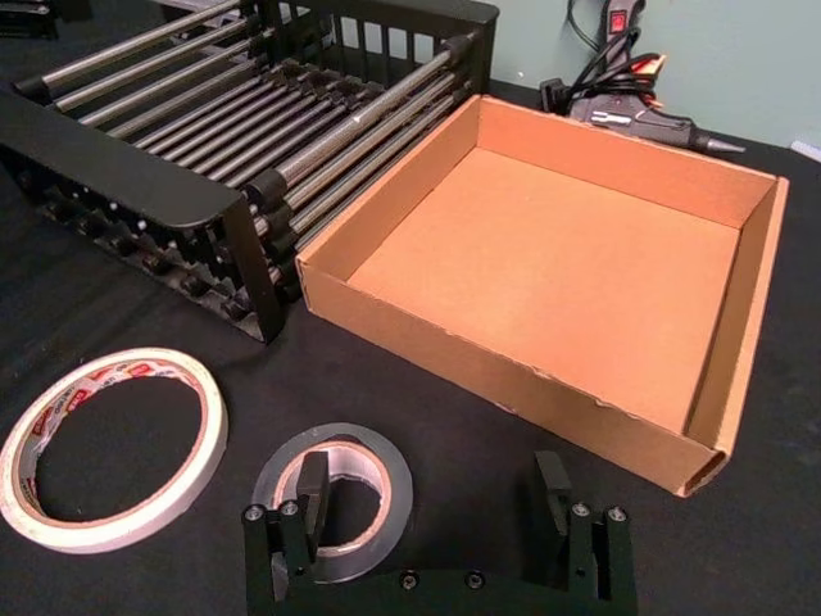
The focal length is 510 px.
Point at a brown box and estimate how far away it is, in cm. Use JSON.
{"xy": [574, 270], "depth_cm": 29.5}
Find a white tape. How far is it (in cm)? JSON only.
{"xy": [123, 529], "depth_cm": 19.2}
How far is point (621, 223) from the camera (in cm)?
32.2
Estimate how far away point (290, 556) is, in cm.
14.5
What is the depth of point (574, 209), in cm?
33.3
